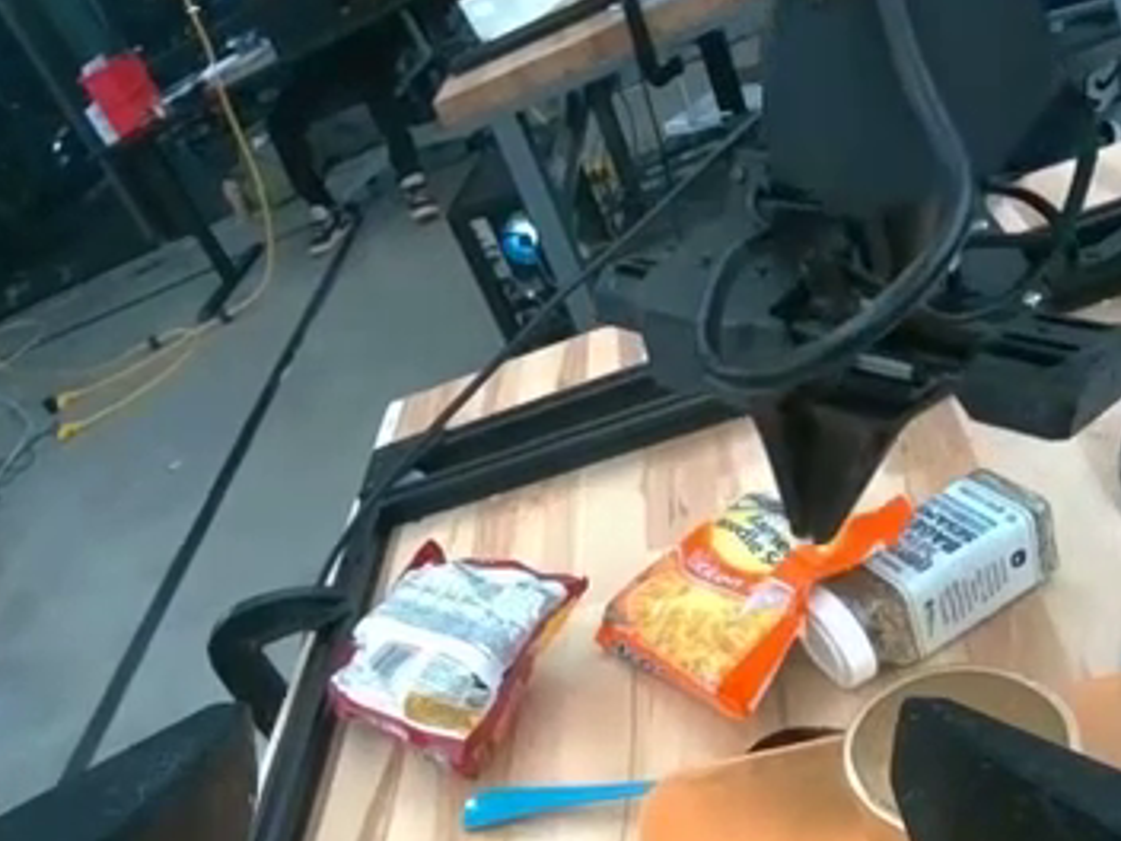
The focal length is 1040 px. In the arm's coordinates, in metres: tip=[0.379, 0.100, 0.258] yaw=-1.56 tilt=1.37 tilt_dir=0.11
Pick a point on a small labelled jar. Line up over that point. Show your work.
Small labelled jar: at (944, 559)
Going straight down, the gripper lands: below the image
Gap right in the image ≈ 0.089 m
Gap up in the image ≈ 0.275 m
Image right, in the arm's axes = (cos(yaw), sin(yaw)) = (cos(-1.56), sin(-1.56)) = (0.011, -1.000)
Image up, in the arm's axes = (-sin(yaw), cos(yaw)) = (1.000, 0.011)
Move = gap right × image right + gap up × image up = 0.089 × (0.011, -1.000) + 0.275 × (1.000, 0.011) = (0.276, -0.086) m
Goal = tip + move = (0.379, 0.100) + (0.276, -0.086) = (0.655, 0.014) m
Length of the move = √(0.276² + (-0.086)²) = 0.289 m
Lined up before moving (within 0.02 m)? 0.289 ≥ 0.02, so no
